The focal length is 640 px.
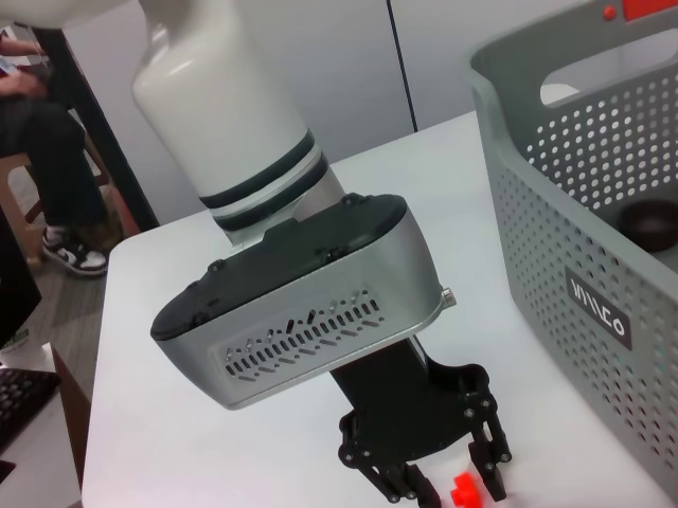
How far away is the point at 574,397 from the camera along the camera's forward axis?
16.30 inches

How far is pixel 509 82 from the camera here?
1.439 feet

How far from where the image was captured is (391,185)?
707 mm

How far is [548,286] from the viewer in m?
0.388

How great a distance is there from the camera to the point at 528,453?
15.37 inches

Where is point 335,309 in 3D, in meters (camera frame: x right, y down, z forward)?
(-0.004, 0.020, 0.241)

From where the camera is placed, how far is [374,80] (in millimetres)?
877

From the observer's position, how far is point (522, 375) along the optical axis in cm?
44.1

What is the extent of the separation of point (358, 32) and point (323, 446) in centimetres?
58.1

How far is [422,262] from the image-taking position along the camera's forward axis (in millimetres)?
240

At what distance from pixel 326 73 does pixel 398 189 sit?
25.1 centimetres

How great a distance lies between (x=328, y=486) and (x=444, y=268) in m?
0.225

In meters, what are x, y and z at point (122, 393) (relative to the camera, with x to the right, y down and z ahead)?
(-0.187, 0.114, 0.544)

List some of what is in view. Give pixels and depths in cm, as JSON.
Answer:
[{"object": "block", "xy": [464, 491], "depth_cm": 36.0}]

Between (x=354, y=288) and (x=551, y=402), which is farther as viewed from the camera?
(x=551, y=402)

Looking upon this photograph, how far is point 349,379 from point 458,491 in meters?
0.125

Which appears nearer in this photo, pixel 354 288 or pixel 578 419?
pixel 354 288

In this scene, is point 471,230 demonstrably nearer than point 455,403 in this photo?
No
